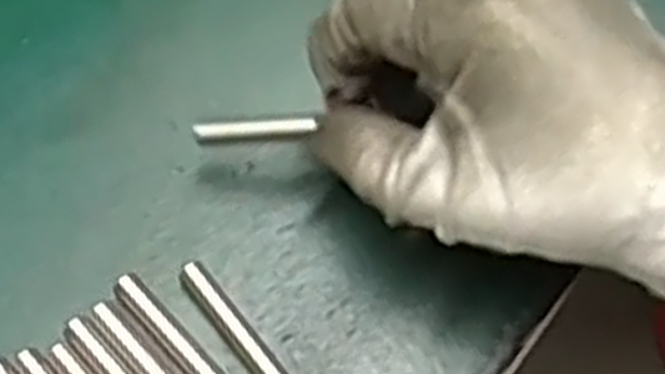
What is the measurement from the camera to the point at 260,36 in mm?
361

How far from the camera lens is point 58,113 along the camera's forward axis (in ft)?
1.160

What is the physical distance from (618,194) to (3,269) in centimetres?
17.5

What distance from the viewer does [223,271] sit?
332 millimetres

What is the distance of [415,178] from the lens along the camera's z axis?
286 mm

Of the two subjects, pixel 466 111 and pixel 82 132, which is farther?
pixel 82 132

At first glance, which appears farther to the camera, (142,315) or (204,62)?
(204,62)

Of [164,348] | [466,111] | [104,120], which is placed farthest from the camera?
[104,120]

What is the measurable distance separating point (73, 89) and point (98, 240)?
0.053 meters

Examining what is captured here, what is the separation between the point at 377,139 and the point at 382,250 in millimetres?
57

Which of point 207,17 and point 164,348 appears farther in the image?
point 207,17

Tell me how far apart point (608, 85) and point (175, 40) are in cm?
14.9

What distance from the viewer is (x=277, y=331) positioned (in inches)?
12.82

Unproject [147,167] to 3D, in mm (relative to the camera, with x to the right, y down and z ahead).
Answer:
(-56, -6, 345)

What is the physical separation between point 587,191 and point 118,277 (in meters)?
0.136

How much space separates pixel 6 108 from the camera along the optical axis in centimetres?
35.4

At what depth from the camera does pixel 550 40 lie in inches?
10.75

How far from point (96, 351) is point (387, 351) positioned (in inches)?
3.22

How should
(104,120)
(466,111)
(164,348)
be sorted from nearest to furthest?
(466,111)
(164,348)
(104,120)

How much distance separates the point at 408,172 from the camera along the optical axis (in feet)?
0.942

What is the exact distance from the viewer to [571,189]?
0.892 feet

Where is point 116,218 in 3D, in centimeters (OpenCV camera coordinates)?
(-6.4, 0.9, 33.7)

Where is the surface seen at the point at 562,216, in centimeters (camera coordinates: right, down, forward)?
(5.6, 0.7, 27.5)
